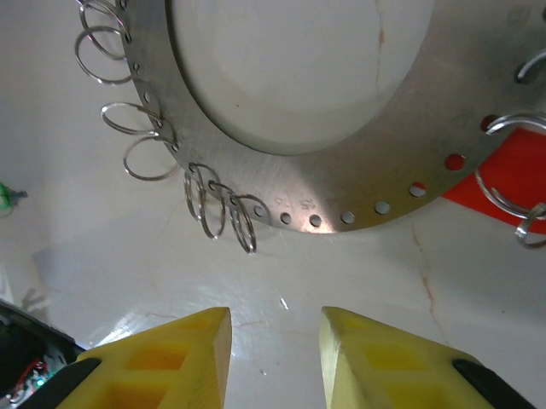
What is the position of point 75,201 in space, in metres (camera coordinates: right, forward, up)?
(-0.122, 0.207, 0.002)

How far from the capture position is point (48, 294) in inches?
11.81

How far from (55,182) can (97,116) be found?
0.258 ft

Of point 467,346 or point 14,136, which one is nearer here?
point 467,346

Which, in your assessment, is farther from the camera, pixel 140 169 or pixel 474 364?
pixel 140 169

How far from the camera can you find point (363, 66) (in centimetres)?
9.0

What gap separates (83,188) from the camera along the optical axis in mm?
196

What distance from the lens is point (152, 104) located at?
0.453ft

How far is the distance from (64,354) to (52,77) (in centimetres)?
28.4

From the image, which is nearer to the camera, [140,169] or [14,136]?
[140,169]

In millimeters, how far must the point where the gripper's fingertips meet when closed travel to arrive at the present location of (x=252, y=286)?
53

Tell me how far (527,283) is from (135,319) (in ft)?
0.705

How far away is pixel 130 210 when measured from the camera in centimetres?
17.8

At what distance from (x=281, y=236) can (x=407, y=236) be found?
0.046 meters

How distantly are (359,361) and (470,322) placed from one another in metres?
0.057

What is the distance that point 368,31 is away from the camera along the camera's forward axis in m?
0.087

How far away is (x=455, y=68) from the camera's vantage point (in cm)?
7.9

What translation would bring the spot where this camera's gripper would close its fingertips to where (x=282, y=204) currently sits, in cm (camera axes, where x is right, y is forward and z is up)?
(0.3, 2.8, 3.3)

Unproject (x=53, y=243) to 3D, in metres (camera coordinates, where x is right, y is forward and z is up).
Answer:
(-0.165, 0.251, -0.029)

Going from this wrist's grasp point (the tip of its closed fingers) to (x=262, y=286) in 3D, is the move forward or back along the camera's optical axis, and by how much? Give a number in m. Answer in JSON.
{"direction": "forward", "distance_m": 0.049}

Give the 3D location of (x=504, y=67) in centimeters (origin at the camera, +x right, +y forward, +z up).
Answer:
(5.2, 7.4, 3.1)

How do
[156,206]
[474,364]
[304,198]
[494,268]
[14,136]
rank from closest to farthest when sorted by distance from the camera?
[474,364] < [494,268] < [304,198] < [156,206] < [14,136]

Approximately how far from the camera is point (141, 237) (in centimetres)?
18.1

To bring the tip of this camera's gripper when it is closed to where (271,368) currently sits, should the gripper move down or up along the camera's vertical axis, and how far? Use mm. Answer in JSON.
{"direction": "down", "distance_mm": 45}

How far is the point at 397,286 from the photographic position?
108 millimetres

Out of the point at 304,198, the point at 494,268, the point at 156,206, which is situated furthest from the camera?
the point at 156,206
